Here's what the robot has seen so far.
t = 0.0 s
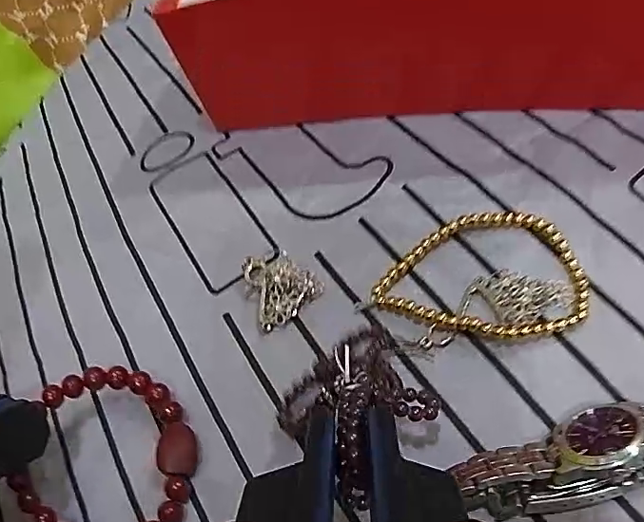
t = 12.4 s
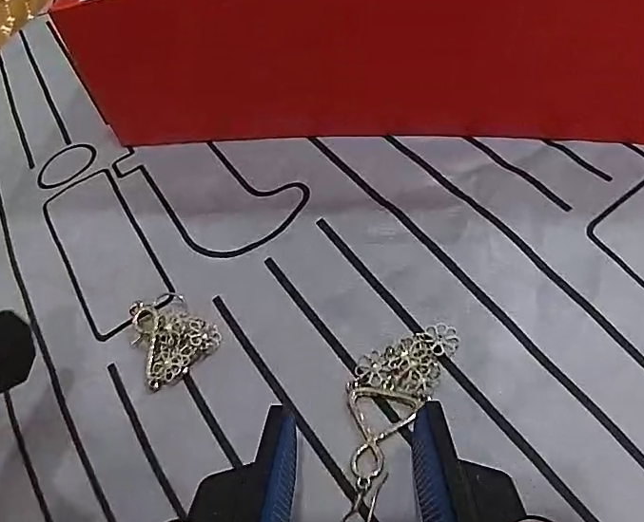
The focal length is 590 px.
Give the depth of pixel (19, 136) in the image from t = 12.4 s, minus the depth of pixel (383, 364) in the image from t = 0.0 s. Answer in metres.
0.088 meters.
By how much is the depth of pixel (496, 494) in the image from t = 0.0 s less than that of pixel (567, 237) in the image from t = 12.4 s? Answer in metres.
0.025 meters.
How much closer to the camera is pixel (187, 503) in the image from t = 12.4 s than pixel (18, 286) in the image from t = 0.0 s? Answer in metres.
0.108 meters.
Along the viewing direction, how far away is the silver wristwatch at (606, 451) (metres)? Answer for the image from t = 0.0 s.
About 0.119 meters.
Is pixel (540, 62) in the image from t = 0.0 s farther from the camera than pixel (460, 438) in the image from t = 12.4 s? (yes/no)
Yes.
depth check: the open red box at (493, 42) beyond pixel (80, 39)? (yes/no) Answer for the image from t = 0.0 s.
No.
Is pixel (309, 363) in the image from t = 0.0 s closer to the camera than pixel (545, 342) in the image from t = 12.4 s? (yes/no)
No.
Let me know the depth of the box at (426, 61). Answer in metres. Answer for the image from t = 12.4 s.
About 0.160 meters.
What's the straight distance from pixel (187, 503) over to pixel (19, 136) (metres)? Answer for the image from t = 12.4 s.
About 0.196 meters.
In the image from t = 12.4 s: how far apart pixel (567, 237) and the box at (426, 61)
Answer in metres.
About 0.063 meters.
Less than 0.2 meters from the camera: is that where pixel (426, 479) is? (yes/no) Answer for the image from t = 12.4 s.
Yes.
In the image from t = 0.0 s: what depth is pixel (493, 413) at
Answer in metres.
About 0.146 meters.
